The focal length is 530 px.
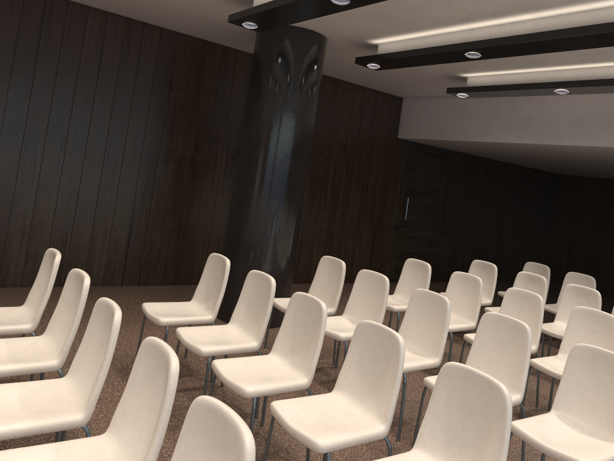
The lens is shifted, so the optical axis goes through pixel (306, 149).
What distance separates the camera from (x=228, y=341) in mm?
3508

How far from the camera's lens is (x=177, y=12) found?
566cm

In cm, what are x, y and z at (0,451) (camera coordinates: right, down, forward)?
(-112, 111, 193)

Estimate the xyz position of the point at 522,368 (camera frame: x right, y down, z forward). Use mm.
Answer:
(1350, 1370, 3290)

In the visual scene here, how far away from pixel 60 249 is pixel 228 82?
112 inches

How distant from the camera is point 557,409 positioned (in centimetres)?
305

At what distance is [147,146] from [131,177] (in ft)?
1.41

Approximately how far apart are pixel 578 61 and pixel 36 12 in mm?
5662

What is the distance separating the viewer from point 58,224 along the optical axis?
5823 millimetres

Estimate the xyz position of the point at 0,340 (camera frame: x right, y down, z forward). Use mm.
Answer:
(-1718, 1070, 2950)

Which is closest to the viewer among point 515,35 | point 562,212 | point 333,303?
point 515,35

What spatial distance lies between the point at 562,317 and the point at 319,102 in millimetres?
4250

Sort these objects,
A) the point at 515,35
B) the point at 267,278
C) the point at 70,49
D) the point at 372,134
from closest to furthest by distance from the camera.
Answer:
the point at 267,278 → the point at 515,35 → the point at 70,49 → the point at 372,134

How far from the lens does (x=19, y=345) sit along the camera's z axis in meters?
2.94

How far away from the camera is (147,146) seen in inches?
251

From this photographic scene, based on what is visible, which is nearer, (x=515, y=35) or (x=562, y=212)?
(x=515, y=35)

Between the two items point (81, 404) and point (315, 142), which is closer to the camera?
point (81, 404)

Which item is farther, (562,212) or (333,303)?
(562,212)

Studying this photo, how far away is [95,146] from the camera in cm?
602

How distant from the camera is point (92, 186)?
6.02 meters

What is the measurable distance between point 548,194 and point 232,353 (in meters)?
10.4

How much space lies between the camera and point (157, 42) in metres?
6.39

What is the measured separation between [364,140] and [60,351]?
620cm
